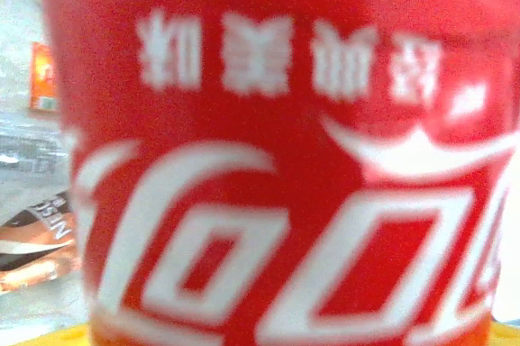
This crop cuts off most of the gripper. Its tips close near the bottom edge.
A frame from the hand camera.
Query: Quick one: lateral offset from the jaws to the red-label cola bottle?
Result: Left: 0.4 cm
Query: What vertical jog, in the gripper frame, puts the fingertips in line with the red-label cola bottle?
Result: Up: 3.9 cm
